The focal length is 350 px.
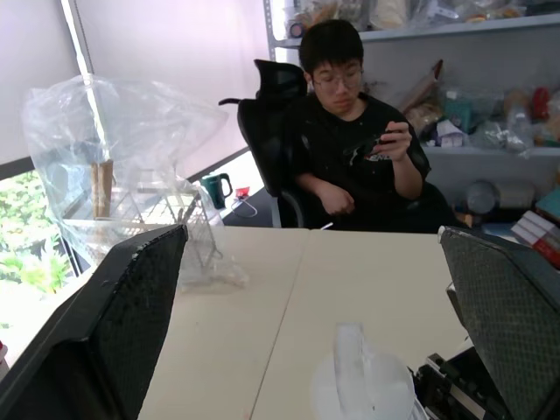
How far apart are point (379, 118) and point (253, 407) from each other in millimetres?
952

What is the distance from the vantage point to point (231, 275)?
0.550 meters

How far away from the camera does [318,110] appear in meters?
1.105

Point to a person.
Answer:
(355, 143)

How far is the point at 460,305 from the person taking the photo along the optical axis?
0.318 feet

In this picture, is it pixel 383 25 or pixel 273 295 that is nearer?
pixel 273 295

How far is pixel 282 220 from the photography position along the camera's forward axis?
42.98 inches

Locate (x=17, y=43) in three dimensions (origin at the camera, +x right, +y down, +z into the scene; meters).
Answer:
(-0.563, -0.361, 0.736)

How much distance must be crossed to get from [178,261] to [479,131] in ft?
5.379

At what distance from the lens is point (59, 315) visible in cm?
6.0

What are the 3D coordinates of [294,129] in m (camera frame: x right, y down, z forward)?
(0.045, -0.264, 1.126)

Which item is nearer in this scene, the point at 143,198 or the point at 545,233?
the point at 143,198

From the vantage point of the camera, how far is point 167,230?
0.303 feet

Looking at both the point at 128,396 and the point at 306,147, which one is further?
the point at 306,147

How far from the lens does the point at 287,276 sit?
56.7cm

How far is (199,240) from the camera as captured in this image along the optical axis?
50.5 centimetres

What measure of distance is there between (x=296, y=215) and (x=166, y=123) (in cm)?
68.2

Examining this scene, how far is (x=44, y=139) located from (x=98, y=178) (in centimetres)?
7.4
